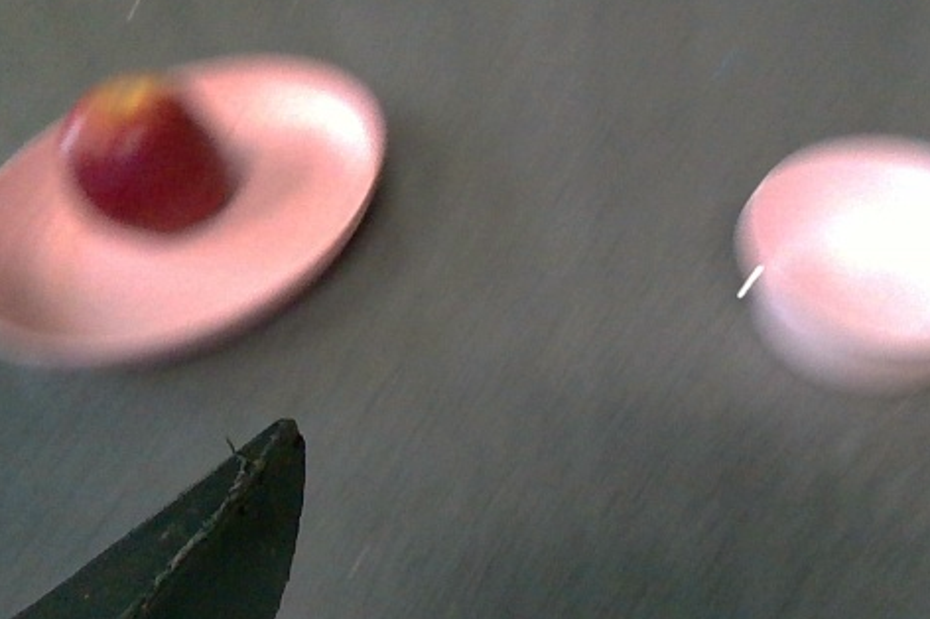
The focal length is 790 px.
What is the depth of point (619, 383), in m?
0.343
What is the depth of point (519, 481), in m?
0.314
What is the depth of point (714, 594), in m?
0.278
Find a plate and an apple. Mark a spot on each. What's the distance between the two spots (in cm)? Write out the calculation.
Plate: at (48, 284), depth: about 39.4 cm
Apple: at (144, 162), depth: about 38.4 cm
Offset across the image: about 8.1 cm
Depth offset = 39.4 - 38.4 = 1.0 cm
Distance = sqrt(offset across the image^2 + depth offset^2) = sqrt(8.1^2 + 1.0^2) = 8.2 cm
